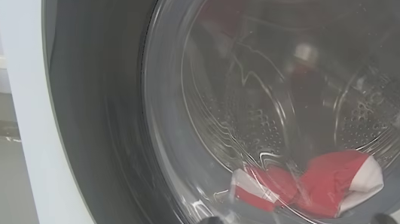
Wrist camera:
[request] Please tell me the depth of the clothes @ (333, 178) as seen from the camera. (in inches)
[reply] Depth: 17.2 inches.
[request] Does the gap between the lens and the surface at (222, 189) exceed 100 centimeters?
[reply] no
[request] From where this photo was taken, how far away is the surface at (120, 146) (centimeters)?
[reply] 40.9 centimeters, roughly.
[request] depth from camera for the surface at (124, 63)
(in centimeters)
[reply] Somewhere near 39.3 centimeters.
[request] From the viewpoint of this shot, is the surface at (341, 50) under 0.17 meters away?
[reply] no
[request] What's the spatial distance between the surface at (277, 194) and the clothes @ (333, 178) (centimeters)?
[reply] Close to 7.5 centimeters.
